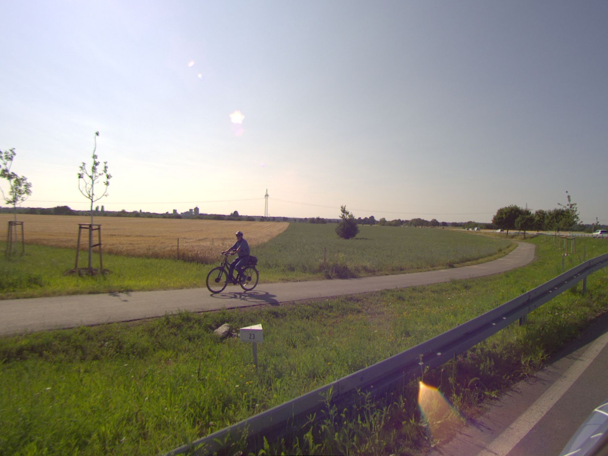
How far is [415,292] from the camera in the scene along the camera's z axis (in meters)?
12.7

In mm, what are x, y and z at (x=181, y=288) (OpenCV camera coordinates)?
(-3641, 1724, 11249)

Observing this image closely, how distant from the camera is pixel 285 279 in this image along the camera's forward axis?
562 inches

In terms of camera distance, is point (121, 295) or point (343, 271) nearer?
point (121, 295)

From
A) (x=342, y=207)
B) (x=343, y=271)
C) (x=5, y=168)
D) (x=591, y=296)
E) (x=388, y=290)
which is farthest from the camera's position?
(x=342, y=207)

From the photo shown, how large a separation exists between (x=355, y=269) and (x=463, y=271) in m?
8.12

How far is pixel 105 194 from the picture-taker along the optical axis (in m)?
14.1

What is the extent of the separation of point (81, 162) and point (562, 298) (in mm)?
15144

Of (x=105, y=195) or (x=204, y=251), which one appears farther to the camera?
(x=204, y=251)

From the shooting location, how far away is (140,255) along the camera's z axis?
2075cm

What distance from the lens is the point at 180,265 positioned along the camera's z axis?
17.8m

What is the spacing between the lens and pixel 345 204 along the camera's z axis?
2997 inches

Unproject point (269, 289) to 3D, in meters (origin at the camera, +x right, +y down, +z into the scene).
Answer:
(-1.03, 1.82, 11.59)

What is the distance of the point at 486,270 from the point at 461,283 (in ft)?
30.6

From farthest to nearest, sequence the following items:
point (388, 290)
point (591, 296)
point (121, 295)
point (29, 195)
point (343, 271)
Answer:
point (29, 195)
point (343, 271)
point (388, 290)
point (121, 295)
point (591, 296)

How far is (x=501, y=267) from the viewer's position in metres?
26.8

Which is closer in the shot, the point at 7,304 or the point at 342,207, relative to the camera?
the point at 7,304

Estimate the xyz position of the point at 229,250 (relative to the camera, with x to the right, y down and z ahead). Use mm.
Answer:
(-2188, 654, 11120)

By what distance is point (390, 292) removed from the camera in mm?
12116

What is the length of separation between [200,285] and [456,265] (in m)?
19.9

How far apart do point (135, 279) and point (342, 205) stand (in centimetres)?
6552

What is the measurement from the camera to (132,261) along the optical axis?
17.8m

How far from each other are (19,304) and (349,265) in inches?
516
